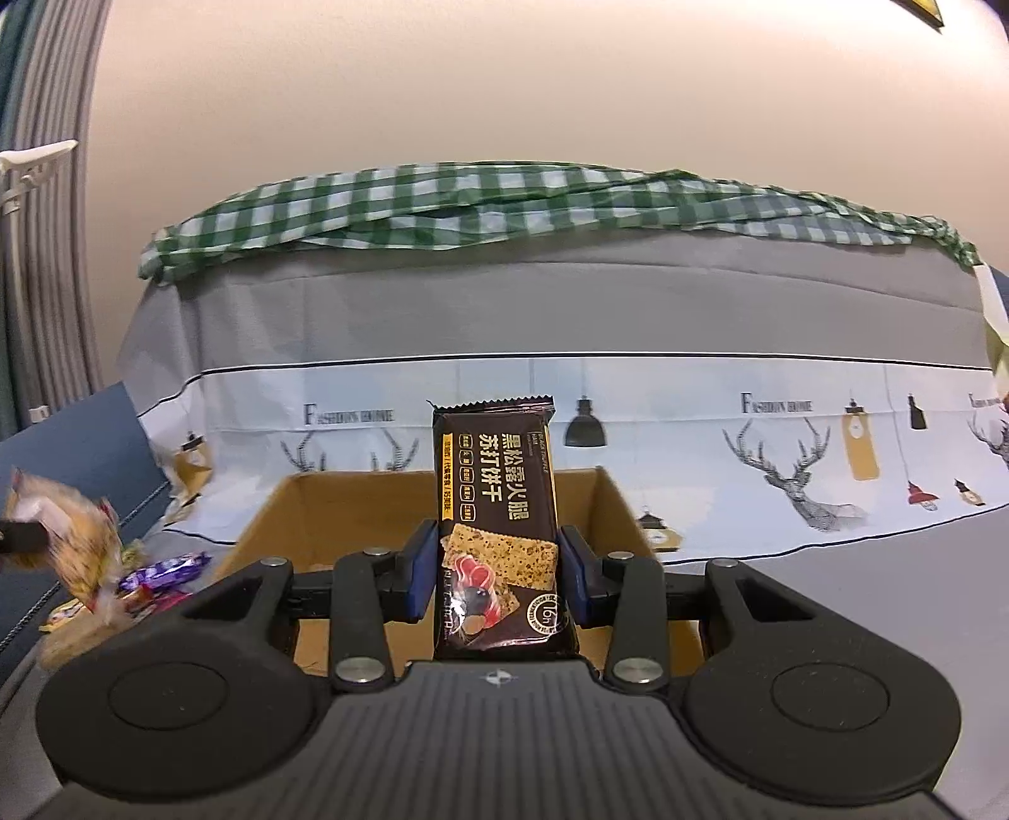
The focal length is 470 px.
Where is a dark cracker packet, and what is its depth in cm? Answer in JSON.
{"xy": [499, 599], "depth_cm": 12.3}
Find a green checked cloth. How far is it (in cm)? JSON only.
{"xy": [443, 206], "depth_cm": 58.5}
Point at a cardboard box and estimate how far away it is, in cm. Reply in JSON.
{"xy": [316, 516], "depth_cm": 39.7}
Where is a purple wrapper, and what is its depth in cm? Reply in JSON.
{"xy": [169, 573], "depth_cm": 38.9}
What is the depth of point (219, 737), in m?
0.04
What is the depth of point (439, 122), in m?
0.67
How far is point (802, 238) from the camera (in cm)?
59.8
